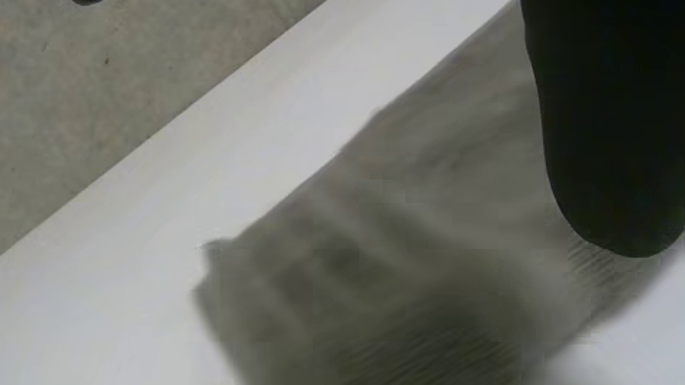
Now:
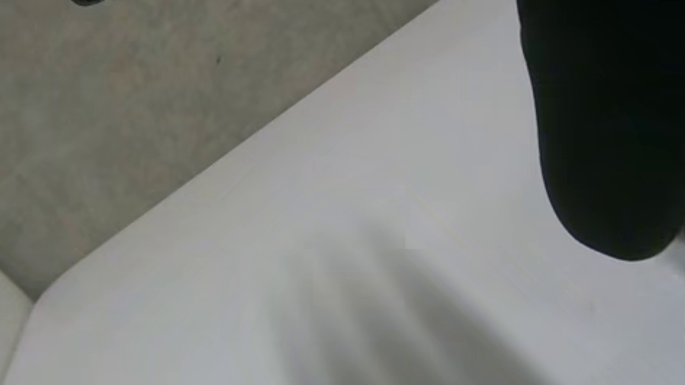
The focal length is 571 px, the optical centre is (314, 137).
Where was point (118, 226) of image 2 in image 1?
[3, 245]
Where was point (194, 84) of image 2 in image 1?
[82, 87]
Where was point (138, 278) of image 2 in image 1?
[23, 296]
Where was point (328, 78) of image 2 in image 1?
[225, 76]
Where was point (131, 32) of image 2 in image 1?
[6, 32]
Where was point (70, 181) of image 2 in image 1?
out of view
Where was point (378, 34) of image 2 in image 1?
[275, 29]
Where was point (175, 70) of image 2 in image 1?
[60, 72]
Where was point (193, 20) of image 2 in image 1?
[76, 19]
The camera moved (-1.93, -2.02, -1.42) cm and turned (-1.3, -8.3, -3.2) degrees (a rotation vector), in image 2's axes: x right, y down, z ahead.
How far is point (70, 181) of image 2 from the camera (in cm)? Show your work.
Same point in image 1: out of view, so can't triangulate
Estimated depth ≈ 67.9 cm
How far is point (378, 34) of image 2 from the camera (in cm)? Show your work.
Same point in image 1: (275, 29)
Lens distortion: small
Corrected for the turn = (275, 29) rotated by (1.3, 8.3, 3.2) degrees = (364, 16)
Parallax in y = 16 − 34 = -18 px
Pixels from centre = 16 − 137 = -121 px
Depth = (focal length × move down − pixels from centre × move ahead) / parallax = (571 × (-2.02) − (-121) × (-1.42)) / (-18) = (-1153.42 − 171.82) / (-18) = -1325.24 / (-18) = 73.6 cm
